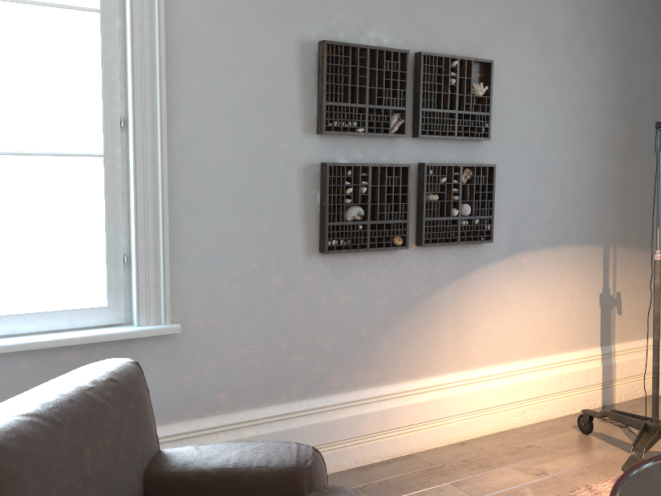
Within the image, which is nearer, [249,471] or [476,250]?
[249,471]

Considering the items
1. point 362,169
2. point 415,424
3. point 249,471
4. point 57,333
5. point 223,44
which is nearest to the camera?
point 249,471

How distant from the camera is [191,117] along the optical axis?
2944 mm

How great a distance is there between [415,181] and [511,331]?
1.05m

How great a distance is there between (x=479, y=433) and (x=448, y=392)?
318mm

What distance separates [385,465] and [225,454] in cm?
147

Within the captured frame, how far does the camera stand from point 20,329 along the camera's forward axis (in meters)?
2.72

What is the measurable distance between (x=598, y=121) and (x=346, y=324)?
2041mm

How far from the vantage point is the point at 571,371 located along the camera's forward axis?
13.5 feet

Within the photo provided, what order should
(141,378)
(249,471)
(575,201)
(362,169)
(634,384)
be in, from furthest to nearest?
(634,384)
(575,201)
(362,169)
(141,378)
(249,471)

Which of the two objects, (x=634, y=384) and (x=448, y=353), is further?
(x=634, y=384)

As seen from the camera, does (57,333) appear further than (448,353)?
No

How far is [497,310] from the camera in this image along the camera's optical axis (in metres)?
3.85

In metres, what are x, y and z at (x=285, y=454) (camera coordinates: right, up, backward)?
(-0.13, -0.60, -2.10)

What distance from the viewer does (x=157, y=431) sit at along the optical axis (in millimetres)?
2952

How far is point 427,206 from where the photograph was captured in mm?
3501

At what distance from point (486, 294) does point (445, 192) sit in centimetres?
65

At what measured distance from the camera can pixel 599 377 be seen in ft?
13.9

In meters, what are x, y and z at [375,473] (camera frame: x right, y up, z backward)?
(0.21, -1.05, -3.34)

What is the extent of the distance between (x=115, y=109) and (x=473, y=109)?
1.77m

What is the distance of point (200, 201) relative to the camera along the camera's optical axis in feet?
9.80

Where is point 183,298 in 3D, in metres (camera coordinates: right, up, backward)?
(-0.61, -0.21, -2.98)

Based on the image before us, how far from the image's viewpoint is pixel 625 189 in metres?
4.32
